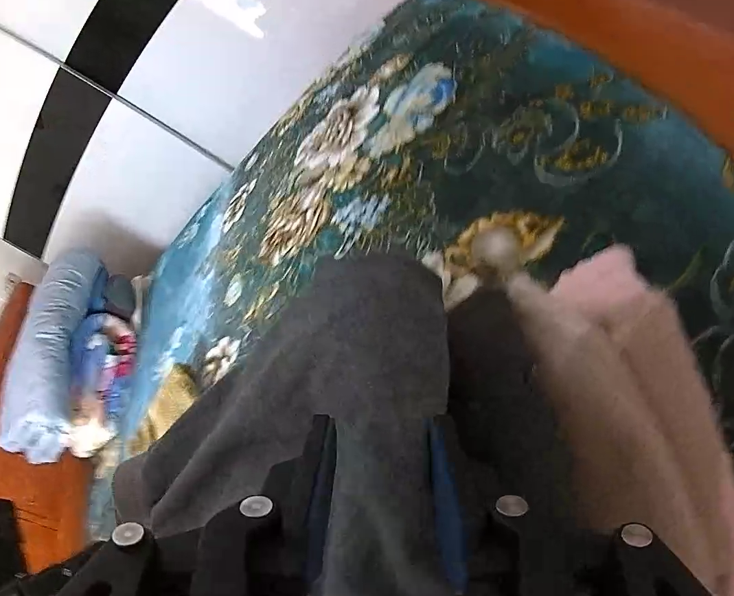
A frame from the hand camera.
- The spot at pixel [359, 228] is how far from the camera?
(a) 58.7 centimeters
(b) 29.5 centimeters
- a
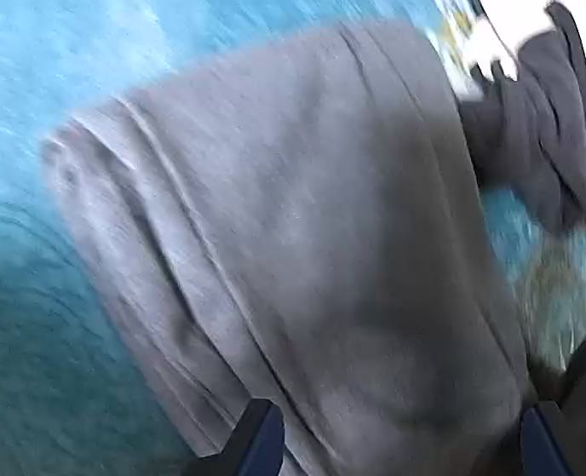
- The spot at pixel [531, 219] is how far from the camera?
(a) 40.2 centimeters
(b) 21.0 centimeters
(c) 146.4 centimeters
(d) 76.7 centimeters
- a
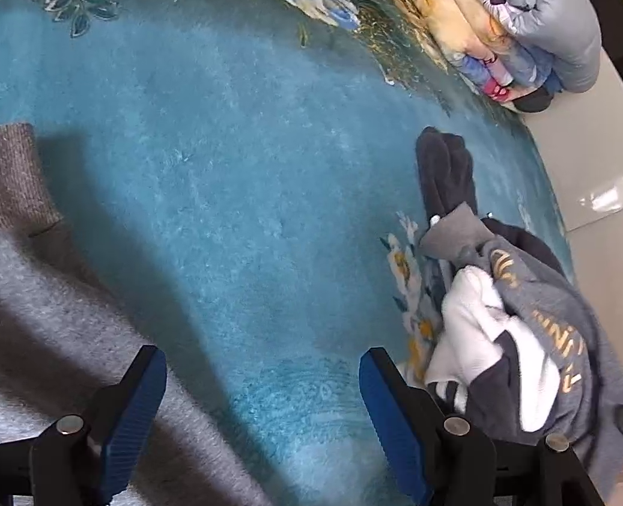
- The spot at pixel [372, 58] is how far from the camera?
(a) 76.3 centimeters
(b) 44.9 centimeters
- b
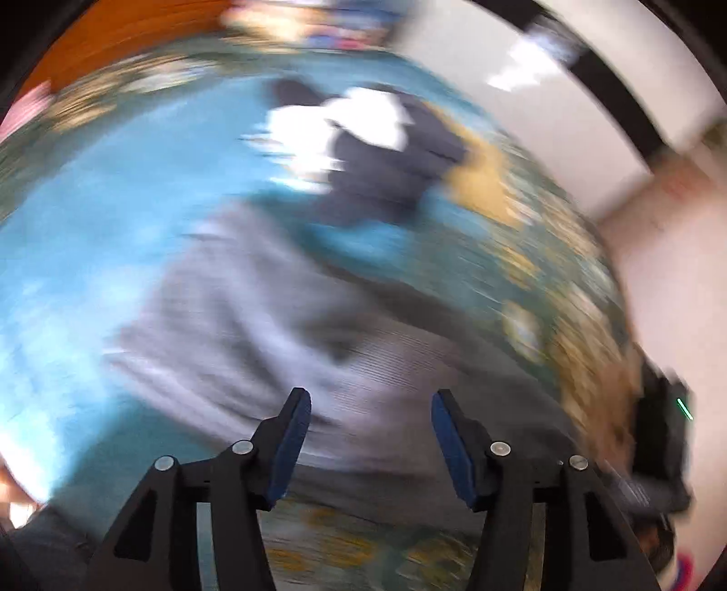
- The spot at pixel [284, 120] is how far from the camera?
(a) 7.7 centimeters
(b) 25.0 centimeters
(c) 13.9 centimeters
(d) 4.3 centimeters
- b
